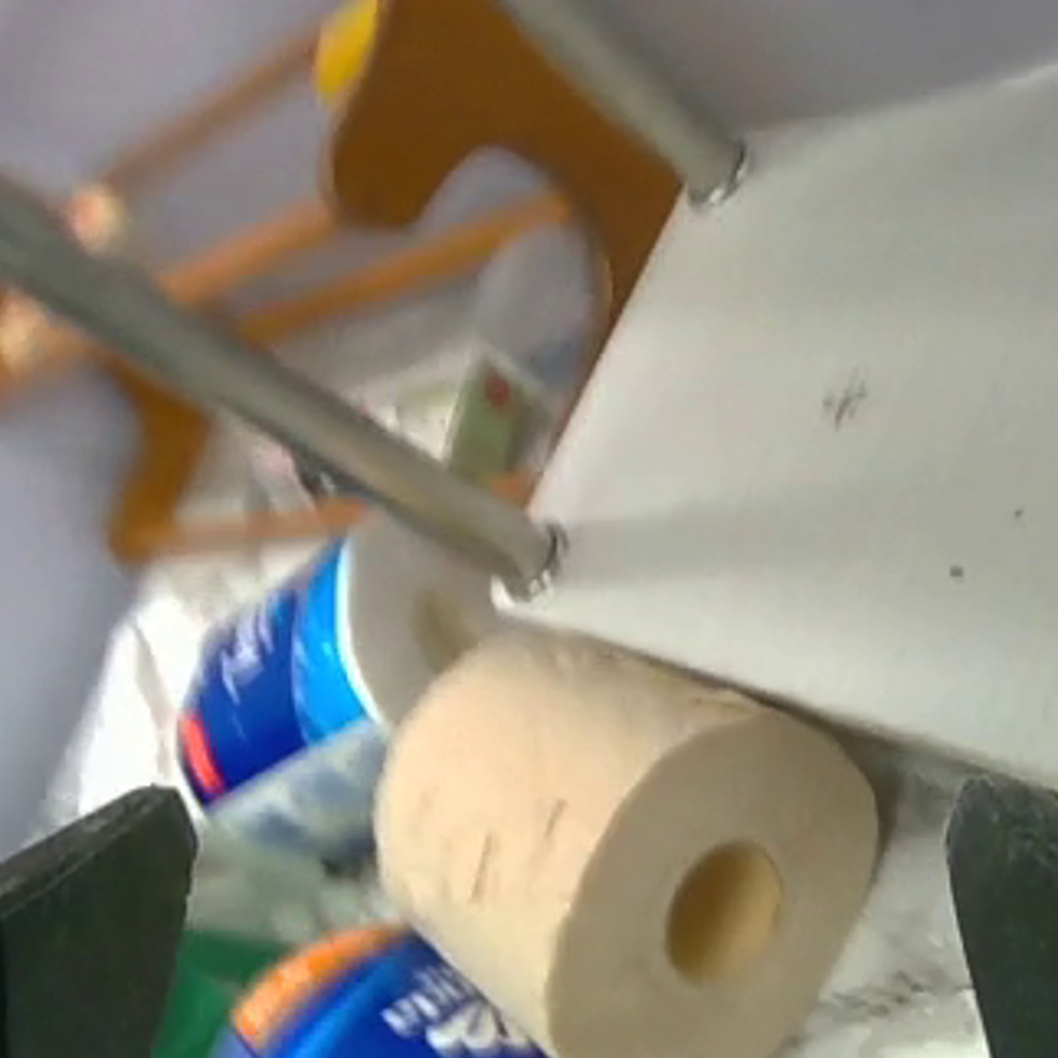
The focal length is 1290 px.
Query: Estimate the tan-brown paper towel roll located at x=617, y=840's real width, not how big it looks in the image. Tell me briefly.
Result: The tan-brown paper towel roll located at x=617, y=840 is approximately 100 millimeters in width.
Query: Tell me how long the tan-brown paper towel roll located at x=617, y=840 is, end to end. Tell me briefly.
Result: Measured end to end, the tan-brown paper towel roll located at x=617, y=840 is approximately 147 millimeters.
